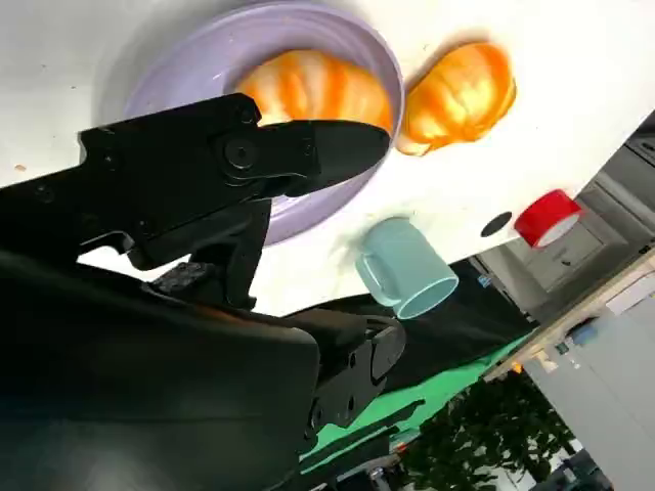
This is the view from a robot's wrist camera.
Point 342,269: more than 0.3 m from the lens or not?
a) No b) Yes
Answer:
b
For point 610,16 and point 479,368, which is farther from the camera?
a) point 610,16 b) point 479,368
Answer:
b
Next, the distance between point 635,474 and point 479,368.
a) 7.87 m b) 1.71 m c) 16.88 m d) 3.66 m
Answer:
b
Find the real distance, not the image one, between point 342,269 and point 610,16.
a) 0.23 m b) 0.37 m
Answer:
b
